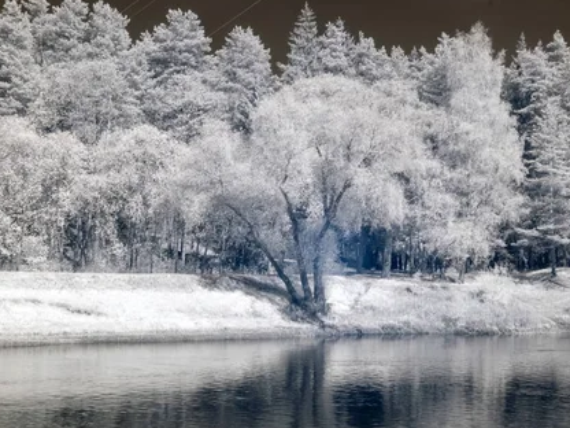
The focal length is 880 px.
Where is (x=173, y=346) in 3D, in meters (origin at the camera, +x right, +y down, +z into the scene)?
(-6.96, 8.25, 55.05)

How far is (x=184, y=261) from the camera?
79.9 meters

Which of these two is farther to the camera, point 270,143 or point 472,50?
point 472,50

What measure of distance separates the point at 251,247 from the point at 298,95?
15173 millimetres

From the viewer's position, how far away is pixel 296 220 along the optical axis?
66.6 metres

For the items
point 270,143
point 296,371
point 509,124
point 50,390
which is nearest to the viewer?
point 50,390

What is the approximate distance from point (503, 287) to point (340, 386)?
123ft

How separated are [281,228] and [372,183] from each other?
26.8 ft

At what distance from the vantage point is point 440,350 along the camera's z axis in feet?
184

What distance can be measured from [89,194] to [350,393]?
118 feet

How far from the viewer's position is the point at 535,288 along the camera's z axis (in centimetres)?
7589

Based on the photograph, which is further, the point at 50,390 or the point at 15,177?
the point at 15,177

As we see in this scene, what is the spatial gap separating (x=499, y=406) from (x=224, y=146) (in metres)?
35.9

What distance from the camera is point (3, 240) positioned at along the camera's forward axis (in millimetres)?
63344

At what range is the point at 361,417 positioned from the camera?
3269cm

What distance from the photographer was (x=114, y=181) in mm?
69368

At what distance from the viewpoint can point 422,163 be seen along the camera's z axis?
70315 millimetres

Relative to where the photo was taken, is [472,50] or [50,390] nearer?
[50,390]

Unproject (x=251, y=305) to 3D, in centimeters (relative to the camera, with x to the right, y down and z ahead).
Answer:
(-249, 676, 6529)

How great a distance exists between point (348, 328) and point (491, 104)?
25.2 m

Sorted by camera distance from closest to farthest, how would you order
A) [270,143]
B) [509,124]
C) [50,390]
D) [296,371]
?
[50,390], [296,371], [270,143], [509,124]

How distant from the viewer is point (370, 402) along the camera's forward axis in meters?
36.0

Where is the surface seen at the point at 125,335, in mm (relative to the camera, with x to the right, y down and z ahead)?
(-10311, 7852, 57290)
